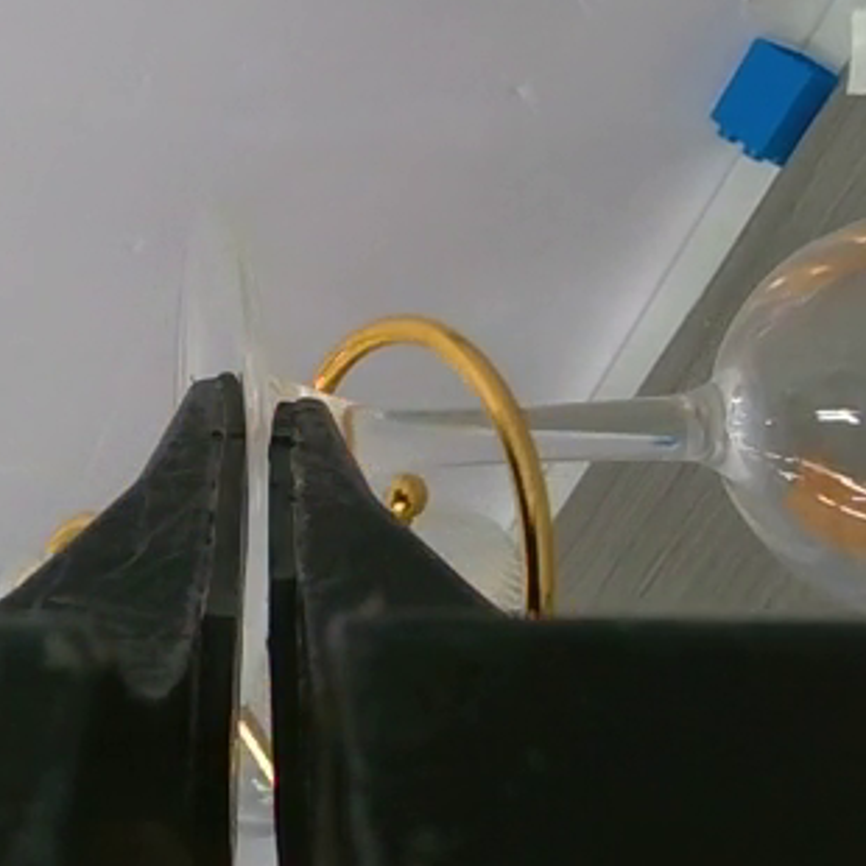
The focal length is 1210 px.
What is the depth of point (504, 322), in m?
0.533
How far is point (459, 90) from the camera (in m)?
0.450
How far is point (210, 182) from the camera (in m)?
0.426
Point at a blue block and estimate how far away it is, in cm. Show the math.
Location: (778, 90)
Opposite edges: (743, 148), (799, 55)
Size in the image = √((799 - 743)² + (148 - 55)²) = 109 px
True size ≈ 4.3 cm
Depth = focal length · true size / size in the image = 1210 · 4.3 / 109 = 47.7 cm
